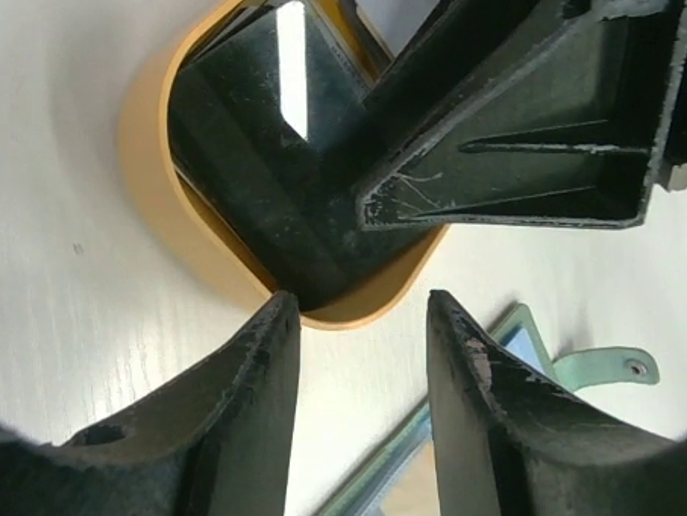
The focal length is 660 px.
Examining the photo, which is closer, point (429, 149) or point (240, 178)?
point (429, 149)

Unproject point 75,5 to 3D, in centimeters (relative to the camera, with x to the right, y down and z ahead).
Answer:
(-7.9, -7.4, 19.1)

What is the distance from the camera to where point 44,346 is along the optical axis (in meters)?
0.187

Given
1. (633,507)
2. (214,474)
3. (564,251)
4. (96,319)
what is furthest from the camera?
(564,251)

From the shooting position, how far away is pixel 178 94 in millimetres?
186

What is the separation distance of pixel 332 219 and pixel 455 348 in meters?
0.117

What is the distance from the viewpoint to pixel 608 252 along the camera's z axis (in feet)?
1.177

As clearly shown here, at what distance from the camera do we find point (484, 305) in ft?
0.973

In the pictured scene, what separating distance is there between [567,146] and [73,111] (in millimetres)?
140

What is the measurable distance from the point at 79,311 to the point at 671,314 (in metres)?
0.349

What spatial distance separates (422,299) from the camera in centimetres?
27.4

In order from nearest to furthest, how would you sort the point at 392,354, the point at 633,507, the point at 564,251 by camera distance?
the point at 633,507 → the point at 392,354 → the point at 564,251

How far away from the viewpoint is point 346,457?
0.250 meters

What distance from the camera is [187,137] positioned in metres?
0.190

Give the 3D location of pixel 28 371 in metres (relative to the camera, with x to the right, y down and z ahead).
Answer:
(-0.087, 0.031, 0.185)

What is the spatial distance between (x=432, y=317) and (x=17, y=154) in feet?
0.418

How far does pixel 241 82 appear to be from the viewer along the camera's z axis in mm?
195

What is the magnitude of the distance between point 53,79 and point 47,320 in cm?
6.9

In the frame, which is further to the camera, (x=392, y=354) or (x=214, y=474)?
(x=392, y=354)

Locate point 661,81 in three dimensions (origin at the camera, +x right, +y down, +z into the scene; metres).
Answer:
(0.079, -0.044, 0.157)

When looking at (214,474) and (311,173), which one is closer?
(214,474)

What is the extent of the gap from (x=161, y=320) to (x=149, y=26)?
0.092m

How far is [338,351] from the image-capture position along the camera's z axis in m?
0.248
